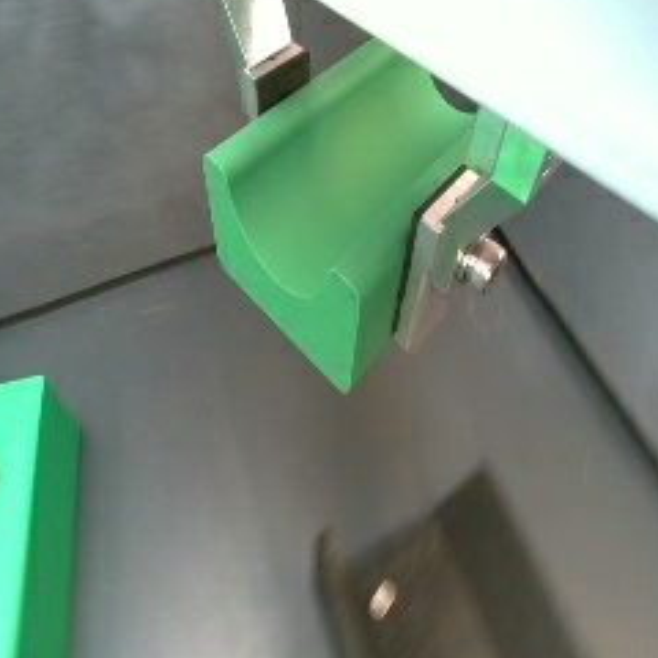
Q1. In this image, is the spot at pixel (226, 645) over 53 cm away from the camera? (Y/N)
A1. N

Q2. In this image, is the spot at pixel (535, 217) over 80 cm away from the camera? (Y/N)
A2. N

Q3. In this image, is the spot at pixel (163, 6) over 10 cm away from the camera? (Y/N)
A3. Y

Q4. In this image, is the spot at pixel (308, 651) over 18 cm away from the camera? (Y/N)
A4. Y

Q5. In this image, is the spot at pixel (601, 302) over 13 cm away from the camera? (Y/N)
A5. Y

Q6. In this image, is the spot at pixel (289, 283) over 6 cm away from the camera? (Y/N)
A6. Y

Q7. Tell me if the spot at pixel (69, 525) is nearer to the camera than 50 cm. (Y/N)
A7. Y

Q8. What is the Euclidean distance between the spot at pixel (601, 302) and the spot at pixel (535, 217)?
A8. about 7.1 cm

